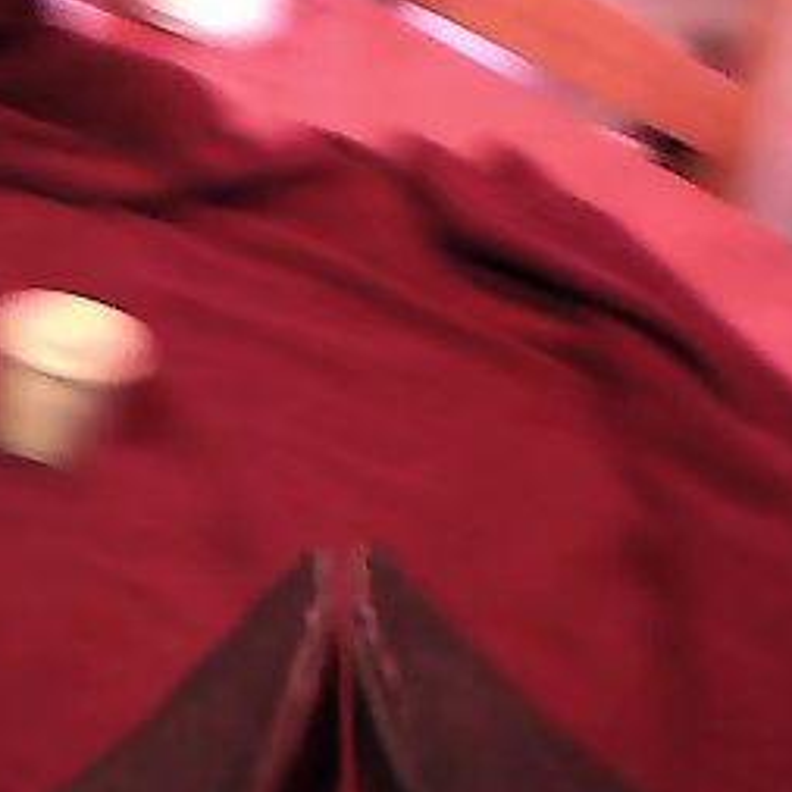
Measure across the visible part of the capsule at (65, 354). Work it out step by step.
Actual size ≈ 5.1 cm
Opposite edges: (65, 292), (65, 468)
Size in pixels = 468 - 292 = 176 px
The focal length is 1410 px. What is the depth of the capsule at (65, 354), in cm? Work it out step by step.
Distance = focal length × actual size / size in pixels = 1410 × 5.1 / 176 = 40.9 cm
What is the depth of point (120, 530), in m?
0.389
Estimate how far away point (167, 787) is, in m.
0.086
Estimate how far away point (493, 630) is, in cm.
39.4
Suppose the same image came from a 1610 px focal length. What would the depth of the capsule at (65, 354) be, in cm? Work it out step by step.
Distance = focal length × actual size / size in pixels = 1610 × 5.1 / 176 = 46.7 cm
